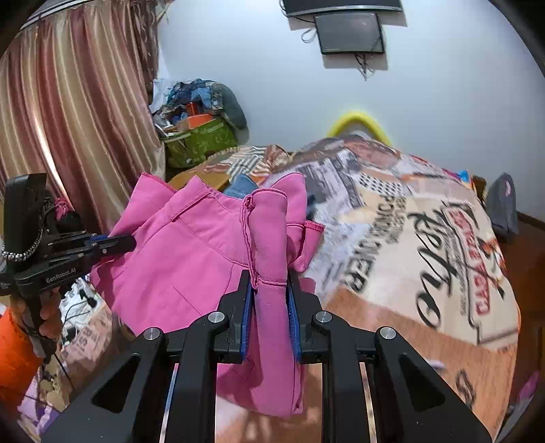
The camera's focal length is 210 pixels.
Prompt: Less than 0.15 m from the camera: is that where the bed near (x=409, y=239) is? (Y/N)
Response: N

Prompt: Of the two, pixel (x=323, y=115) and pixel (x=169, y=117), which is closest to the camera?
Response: pixel (x=323, y=115)

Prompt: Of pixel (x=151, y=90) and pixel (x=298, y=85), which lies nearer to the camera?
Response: pixel (x=298, y=85)

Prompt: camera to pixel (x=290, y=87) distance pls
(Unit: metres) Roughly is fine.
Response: 1.2

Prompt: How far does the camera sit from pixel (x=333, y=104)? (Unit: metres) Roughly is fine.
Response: 1.2

